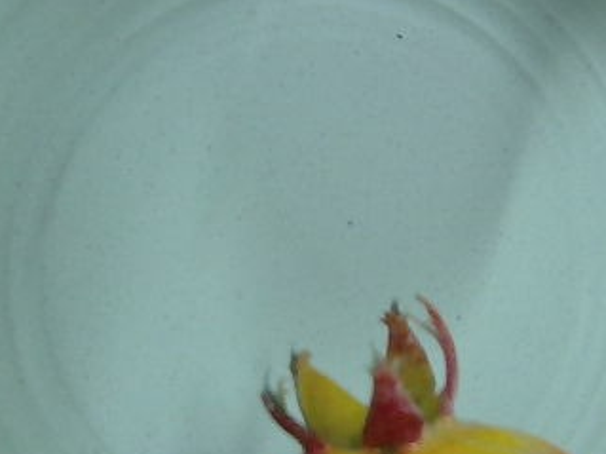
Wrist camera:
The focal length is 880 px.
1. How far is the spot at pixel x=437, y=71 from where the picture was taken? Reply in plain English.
The spot at pixel x=437, y=71 has a depth from the camera of 24.7 cm.
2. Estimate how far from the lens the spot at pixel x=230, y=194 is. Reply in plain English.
The camera sees the spot at pixel x=230, y=194 at a depth of 24.3 cm.
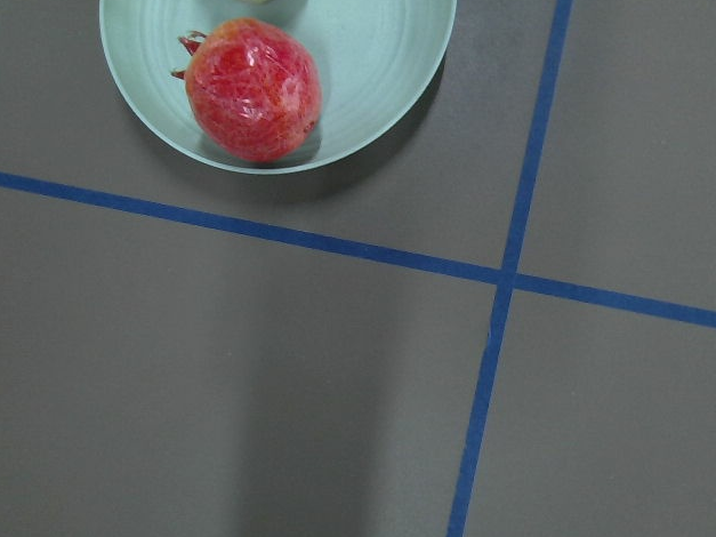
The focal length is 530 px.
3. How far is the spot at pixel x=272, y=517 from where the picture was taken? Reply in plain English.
The spot at pixel x=272, y=517 has a depth from the camera of 34.9 cm.
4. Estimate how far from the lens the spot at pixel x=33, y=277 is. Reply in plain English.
The camera sees the spot at pixel x=33, y=277 at a depth of 36.9 cm.
